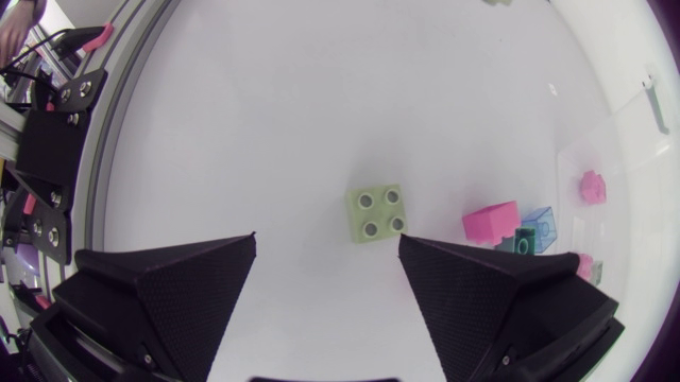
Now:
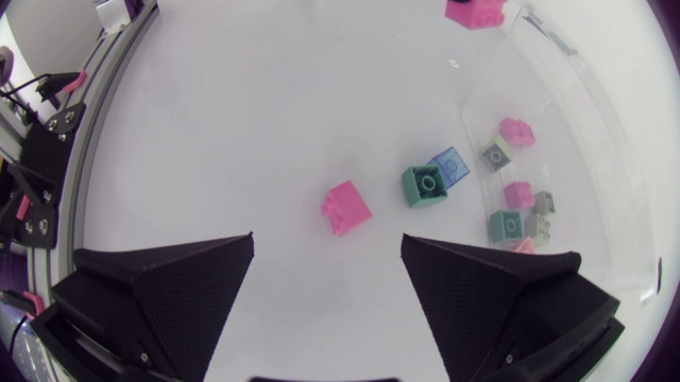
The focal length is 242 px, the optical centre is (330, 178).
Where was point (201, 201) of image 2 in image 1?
[266, 234]
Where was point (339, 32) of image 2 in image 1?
[446, 20]
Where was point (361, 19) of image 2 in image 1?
[467, 9]
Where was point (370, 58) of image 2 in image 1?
[481, 65]
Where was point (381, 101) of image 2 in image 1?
[492, 128]
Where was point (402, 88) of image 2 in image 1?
[511, 114]
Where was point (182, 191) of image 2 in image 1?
[239, 215]
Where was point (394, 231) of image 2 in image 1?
hidden
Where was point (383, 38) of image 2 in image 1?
[491, 41]
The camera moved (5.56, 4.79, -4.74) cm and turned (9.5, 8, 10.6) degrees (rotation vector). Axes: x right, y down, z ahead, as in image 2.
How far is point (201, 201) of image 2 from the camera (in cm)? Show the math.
In image 1: (266, 234)
Lens distortion: too large to triangulate
Estimated depth: about 17.8 cm
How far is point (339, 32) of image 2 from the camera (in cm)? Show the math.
In image 1: (446, 20)
Lens distortion: too large to triangulate
Estimated depth: about 30.0 cm
